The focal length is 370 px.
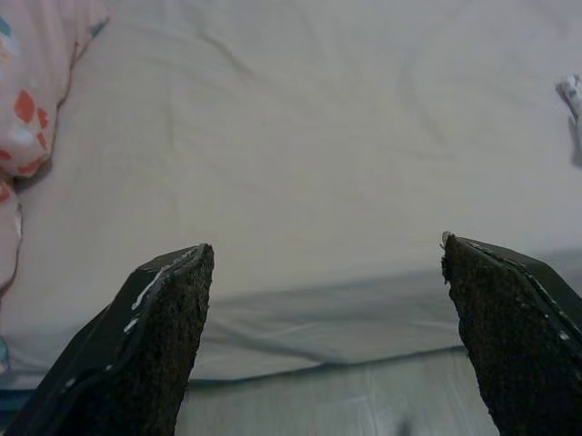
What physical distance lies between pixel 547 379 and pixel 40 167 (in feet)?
1.711

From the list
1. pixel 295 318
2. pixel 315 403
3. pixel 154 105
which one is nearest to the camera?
pixel 295 318

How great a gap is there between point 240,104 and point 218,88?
0.150ft

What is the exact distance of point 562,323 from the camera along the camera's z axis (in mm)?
61

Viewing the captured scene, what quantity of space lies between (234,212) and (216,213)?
0.061 feet

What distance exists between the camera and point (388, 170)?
42.2 cm

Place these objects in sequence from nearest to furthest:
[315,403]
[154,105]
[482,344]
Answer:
1. [482,344]
2. [154,105]
3. [315,403]

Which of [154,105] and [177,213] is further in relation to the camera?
[154,105]

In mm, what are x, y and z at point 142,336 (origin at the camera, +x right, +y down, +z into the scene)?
(-26, 20, 63)

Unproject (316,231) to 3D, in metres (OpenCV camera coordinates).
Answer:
(0.023, 0.013, 0.385)

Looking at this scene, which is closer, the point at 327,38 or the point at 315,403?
the point at 327,38

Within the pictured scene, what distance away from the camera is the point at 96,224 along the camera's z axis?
39.7 centimetres

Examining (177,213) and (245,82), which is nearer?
(177,213)

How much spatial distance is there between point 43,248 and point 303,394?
499 mm

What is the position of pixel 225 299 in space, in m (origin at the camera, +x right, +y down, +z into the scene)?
(-0.066, 0.078, 0.357)

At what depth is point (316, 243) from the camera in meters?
0.379

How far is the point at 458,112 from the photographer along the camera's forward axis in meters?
0.473

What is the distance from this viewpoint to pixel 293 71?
516 millimetres

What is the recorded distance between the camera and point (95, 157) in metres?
0.444

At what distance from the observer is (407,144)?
0.443 meters

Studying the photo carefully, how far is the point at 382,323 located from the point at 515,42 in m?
0.479

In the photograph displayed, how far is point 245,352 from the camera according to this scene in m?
0.424

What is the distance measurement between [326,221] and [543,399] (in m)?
0.330
